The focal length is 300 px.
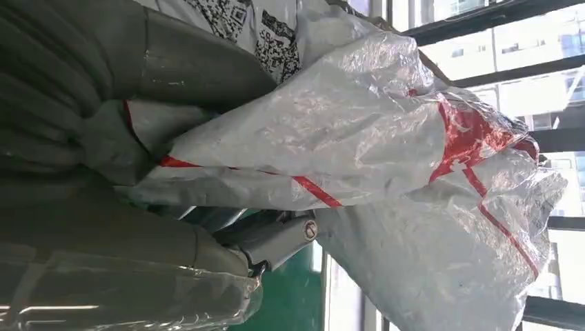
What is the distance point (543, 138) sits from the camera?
6.884 ft
